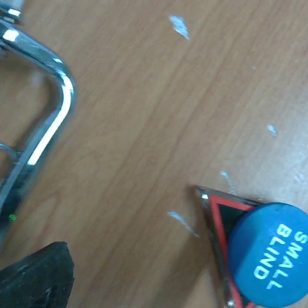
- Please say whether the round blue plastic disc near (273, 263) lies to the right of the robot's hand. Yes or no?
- Yes.
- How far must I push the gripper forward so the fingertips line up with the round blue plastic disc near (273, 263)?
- 1.9 cm.
